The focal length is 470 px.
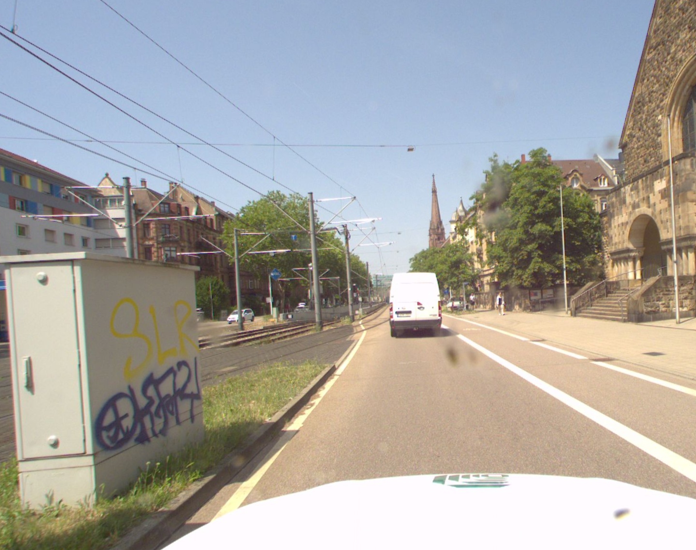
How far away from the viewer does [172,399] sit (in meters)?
4.74

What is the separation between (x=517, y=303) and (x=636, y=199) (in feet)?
48.4

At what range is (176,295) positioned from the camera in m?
4.99

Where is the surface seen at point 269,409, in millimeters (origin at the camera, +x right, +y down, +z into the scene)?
(-906, 1689, 6299)

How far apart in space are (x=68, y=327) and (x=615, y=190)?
1010 inches

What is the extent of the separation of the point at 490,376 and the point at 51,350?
6581 millimetres

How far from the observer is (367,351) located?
13.6m

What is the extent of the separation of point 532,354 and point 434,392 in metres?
4.82

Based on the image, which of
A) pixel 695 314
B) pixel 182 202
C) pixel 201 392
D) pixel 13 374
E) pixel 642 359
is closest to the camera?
pixel 13 374

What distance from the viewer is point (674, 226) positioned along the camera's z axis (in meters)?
17.7

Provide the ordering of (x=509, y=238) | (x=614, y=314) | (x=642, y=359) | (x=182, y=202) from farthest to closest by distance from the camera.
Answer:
1. (x=182, y=202)
2. (x=509, y=238)
3. (x=614, y=314)
4. (x=642, y=359)

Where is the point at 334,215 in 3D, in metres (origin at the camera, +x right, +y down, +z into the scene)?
(-0.40, -3.20, 26.79)

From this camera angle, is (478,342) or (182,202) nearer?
(478,342)

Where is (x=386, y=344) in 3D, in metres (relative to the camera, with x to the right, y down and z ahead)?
(1.38, 2.23, 15.24)

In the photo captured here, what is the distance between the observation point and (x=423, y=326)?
17.4 metres

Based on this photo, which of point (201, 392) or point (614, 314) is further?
point (614, 314)

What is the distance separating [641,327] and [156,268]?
15.3 metres

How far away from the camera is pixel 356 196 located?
26717 mm

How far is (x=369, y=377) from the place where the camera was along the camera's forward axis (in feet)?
30.2

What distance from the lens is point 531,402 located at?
6001 mm

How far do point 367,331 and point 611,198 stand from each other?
50.1ft

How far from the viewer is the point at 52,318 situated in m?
3.91
